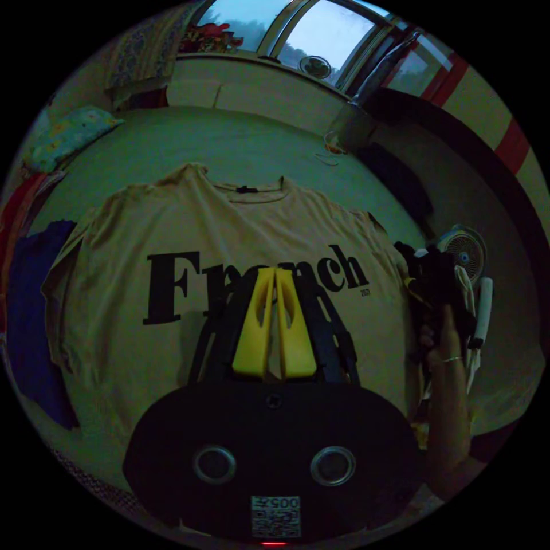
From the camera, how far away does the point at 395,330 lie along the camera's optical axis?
1.137 feet

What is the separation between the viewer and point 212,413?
41 millimetres

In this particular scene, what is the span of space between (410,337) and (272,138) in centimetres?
105.8

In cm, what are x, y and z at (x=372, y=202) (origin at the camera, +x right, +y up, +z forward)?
(49.3, 40.6, 70.0)

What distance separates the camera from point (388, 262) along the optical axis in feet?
1.450

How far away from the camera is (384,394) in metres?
0.264

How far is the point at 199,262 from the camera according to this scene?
252 millimetres

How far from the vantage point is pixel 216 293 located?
0.245 meters

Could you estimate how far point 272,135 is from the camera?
0.689m

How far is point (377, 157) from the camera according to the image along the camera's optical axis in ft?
3.659

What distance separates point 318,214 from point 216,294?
339 mm

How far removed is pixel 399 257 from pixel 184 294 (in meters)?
0.619

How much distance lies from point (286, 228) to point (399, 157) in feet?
5.580

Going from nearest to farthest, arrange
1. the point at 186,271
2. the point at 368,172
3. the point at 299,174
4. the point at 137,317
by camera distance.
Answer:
the point at 137,317, the point at 186,271, the point at 299,174, the point at 368,172

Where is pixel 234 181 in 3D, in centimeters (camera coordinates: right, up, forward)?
(-11.5, 26.0, 37.1)

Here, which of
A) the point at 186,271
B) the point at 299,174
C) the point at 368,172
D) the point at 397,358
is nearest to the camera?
the point at 186,271

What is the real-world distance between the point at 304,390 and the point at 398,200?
158.9 centimetres

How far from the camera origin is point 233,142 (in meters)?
0.496

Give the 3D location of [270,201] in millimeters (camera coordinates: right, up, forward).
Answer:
(-17, 193, 366)

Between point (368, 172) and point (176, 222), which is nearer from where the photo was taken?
point (176, 222)

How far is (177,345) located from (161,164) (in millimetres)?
483

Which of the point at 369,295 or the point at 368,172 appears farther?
the point at 368,172

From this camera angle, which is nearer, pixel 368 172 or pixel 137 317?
pixel 137 317
